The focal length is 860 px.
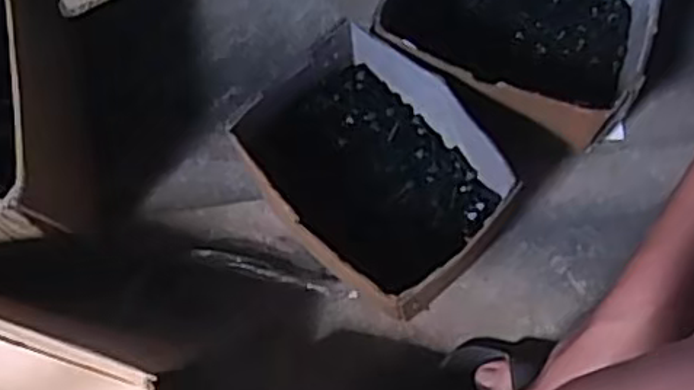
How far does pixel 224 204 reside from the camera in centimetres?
72.2

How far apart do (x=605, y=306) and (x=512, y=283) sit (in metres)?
0.232

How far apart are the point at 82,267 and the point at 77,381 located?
99 millimetres

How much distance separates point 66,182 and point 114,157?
1.90 inches

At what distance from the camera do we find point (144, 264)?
2.254 feet

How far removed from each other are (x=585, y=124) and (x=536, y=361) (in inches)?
7.26

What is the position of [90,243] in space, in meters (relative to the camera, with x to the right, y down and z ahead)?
(-0.199, 0.038, 0.673)

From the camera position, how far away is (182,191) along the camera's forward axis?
72.1cm

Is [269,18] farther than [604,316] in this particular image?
Yes

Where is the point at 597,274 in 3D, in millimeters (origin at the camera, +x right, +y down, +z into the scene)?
(204, 64, 691)

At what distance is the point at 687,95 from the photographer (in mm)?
727

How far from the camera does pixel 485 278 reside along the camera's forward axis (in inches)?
27.16

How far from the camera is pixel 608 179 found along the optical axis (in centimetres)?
71.3

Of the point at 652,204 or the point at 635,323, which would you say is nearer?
the point at 635,323

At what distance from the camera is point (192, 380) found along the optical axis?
2.197ft

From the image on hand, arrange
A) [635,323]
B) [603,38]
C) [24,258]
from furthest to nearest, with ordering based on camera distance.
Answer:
[603,38] > [24,258] > [635,323]

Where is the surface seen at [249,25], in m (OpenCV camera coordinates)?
(-0.087, -0.152, 0.767)

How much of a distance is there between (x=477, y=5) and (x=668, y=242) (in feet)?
1.162

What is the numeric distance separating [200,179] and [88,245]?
107mm

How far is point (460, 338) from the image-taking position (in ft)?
2.231

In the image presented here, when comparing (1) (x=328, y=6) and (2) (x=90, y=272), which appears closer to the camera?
(2) (x=90, y=272)

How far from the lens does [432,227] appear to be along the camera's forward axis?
687 millimetres

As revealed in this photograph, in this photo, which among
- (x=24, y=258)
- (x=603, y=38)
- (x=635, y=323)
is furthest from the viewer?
(x=603, y=38)
